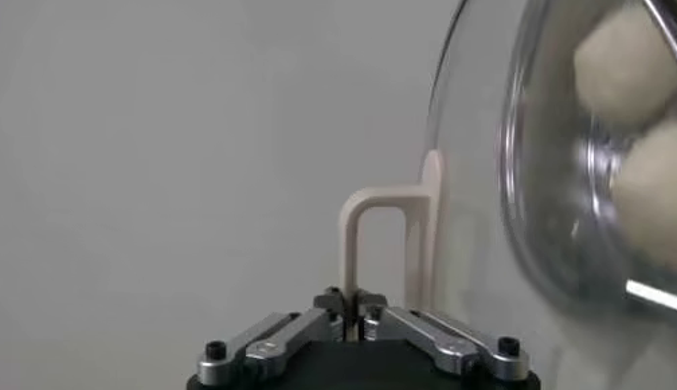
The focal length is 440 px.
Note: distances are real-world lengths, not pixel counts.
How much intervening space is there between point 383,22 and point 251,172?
0.25 metres

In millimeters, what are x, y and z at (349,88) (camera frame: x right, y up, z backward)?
(14, 136, -568)

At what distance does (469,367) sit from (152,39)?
558 millimetres

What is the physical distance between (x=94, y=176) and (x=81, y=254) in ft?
0.36

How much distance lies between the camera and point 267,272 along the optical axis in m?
0.61

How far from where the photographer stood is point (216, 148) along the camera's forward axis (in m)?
0.58

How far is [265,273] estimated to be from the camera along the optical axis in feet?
2.00

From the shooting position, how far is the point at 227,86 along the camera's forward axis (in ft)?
1.86

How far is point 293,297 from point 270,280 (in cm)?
4.0

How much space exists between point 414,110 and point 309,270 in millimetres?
254

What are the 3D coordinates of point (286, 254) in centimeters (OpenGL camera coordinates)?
(-7.1, -8.2, -60.5)

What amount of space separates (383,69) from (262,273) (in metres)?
0.32

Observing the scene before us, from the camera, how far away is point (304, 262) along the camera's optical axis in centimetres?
60.7

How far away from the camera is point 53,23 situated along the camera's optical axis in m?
0.55

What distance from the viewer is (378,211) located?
59.5 centimetres

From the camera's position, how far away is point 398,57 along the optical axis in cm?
56.1

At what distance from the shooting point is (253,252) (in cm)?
60.3

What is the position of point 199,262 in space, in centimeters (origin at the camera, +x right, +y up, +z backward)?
(-19.1, -9.3, -59.9)
